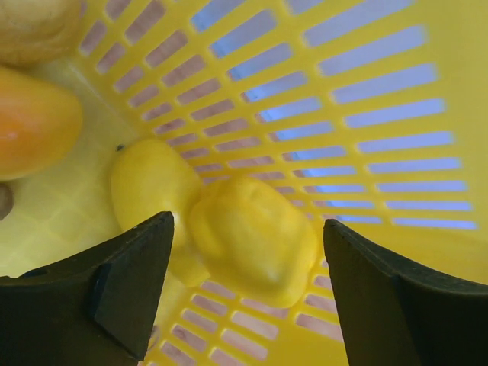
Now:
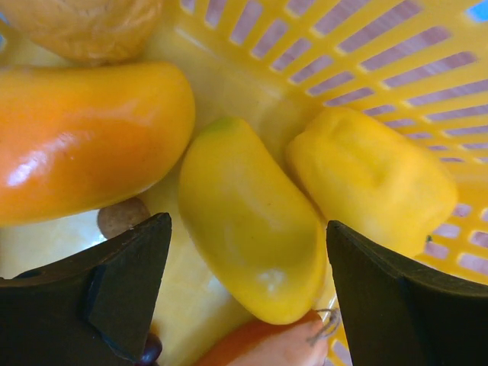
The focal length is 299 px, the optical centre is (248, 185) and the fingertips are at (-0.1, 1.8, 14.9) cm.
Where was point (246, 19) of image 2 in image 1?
[129, 77]
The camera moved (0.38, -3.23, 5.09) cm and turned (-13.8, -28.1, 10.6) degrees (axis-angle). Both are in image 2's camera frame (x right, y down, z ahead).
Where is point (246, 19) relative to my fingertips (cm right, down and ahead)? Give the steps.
In image 1: (129, 77)
Lens distortion: small
With the camera's turn undone = (129, 77) rotated by (13.8, 28.1, -10.6) degrees = (252, 11)
Parallax in y = 11 − 19 = -8 px, too small to triangulate
Estimated depth ≈ 14.2 cm
Right of the camera = (x − centre x) × depth ÷ focal length = (246 − 248) × 14.2 ÷ 299 = -0.1 cm
Down from the camera = (y − centre y) × depth ÷ focal length = (19 − 185) × 14.2 ÷ 299 = -7.9 cm
From the fingertips = (right, down, depth) − fingertips = (-0.1, -7.9, 14.2) − (-0.1, 1.8, 14.9) = (0.0, -9.7, -0.7) cm
Between the fingers? no
